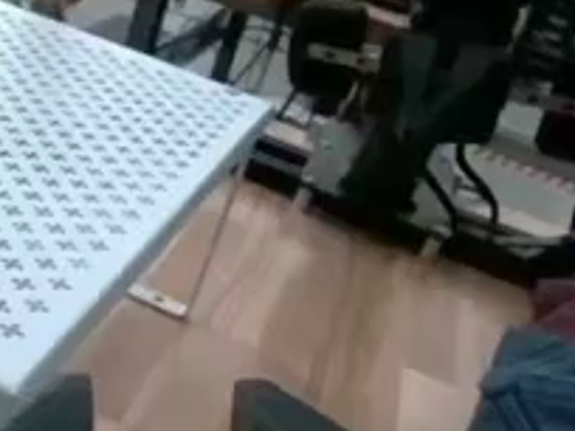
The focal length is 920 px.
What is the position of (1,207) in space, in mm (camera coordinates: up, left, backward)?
(3, 97, -299)

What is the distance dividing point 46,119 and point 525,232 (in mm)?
574

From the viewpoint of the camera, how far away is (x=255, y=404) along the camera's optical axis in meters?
0.10

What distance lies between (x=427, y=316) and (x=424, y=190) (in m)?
0.17

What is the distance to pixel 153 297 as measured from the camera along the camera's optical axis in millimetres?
594

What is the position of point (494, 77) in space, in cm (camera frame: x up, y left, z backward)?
(8.4, -12.3, -61.4)

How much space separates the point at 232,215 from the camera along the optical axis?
76.3 centimetres

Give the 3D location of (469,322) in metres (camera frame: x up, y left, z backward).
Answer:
(-0.082, -0.132, -0.730)

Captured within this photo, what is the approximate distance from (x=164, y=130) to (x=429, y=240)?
44.7 cm

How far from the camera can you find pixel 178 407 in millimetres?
500

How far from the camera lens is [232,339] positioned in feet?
1.91

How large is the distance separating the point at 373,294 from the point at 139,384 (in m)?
0.26

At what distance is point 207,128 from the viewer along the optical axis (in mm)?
432

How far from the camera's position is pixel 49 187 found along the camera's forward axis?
32.7cm

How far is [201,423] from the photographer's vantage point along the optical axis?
0.49 m

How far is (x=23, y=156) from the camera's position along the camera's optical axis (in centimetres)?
34.2
